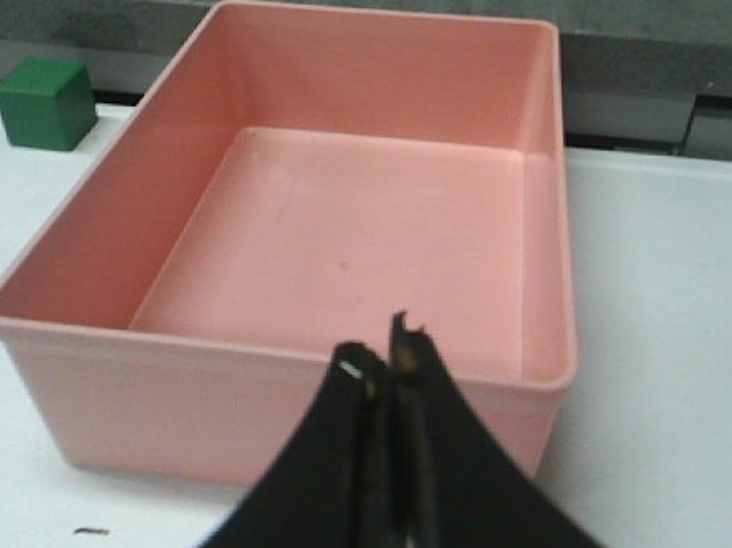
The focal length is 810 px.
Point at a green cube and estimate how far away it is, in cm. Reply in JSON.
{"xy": [45, 100], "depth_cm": 57.5}
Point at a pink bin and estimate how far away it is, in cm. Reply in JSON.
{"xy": [330, 169], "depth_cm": 57.9}
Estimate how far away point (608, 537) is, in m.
0.360
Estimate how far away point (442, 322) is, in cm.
46.1
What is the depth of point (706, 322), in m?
0.466
